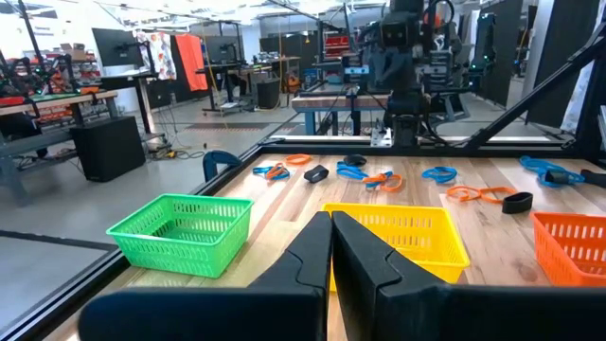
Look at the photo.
end effector line-up move for the green basket at <196, 244>	left: 133 millimeters; down: 138 millimeters
gap fingertips the orange basket at <569, 233>	348 millimeters
Euclidean distance to the yellow basket at <415, 227> from fingertips	300 millimeters
gripper advance to level with the green basket at <196, 244>	199 millimeters
